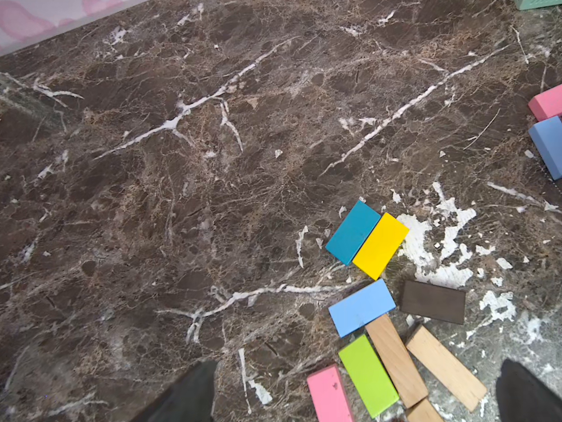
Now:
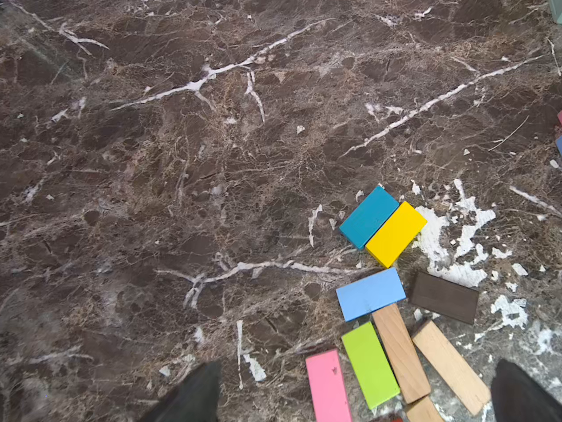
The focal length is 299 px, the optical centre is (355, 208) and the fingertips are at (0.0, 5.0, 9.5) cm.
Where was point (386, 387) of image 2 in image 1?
[386, 394]
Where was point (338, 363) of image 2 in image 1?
[338, 378]
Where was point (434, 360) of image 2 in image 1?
[429, 363]
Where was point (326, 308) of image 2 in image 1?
[322, 325]
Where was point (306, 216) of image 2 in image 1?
[293, 239]
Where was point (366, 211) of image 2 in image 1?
[350, 226]
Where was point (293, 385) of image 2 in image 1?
[298, 403]
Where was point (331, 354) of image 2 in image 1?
[330, 370]
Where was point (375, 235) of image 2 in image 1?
[361, 248]
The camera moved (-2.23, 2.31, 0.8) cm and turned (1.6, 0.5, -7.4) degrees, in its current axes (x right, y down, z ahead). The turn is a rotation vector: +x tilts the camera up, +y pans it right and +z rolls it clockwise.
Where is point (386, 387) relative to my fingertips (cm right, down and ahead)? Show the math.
Match in image 1: (386, 394)
Lens distortion: small
Without the rotation = (386, 394) rotated by (-1.6, -0.5, 7.4) degrees = (359, 408)
Shift in x = 359 − 386 = -27 px
Pixels from centre = 359 − 355 = 4 px
Depth = (focal length × move right − pixels from centre × move ahead) / shift = (299 × (-2.23) − 4 × 0.8) / (-27) = (-666.77 − 3.2) / (-27) = -669.97 / (-27) = 24.8 cm
Right of the camera ≈ 2.6 cm
Down from the camera ≈ 13.9 cm
From the fingertips = (right, down, depth) − fingertips = (2.6, 13.9, 24.8) − (0.0, 5.0, 9.5) = (2.6, 8.9, 15.3) cm
Is that point where the fingertips would close? no
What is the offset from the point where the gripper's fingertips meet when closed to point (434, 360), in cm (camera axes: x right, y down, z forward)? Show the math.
Match in image 1: (429, 363)
Lens distortion: small
Without the rotation = (429, 363) rotated by (-1.6, -0.5, 7.4) degrees = (406, 382)
Shift in x = 406 − 434 = -28 px
Pixels from centre = 406 − 355 = 51 px
Depth = (focal length × move right − pixels from centre × move ahead) / shift = (299 × (-2.23) − 51 × 0.8) / (-28) = (-666.77 − 40.8) / (-28) = -707.57 / (-28) = 25.3 cm
Right of the camera ≈ 6.7 cm
Down from the camera ≈ 12.1 cm
From the fingertips = (right, down, depth) − fingertips = (6.7, 12.1, 25.3) − (0.0, 5.0, 9.5) = (6.7, 7.1, 15.8) cm
Is that point where the fingertips would close? no
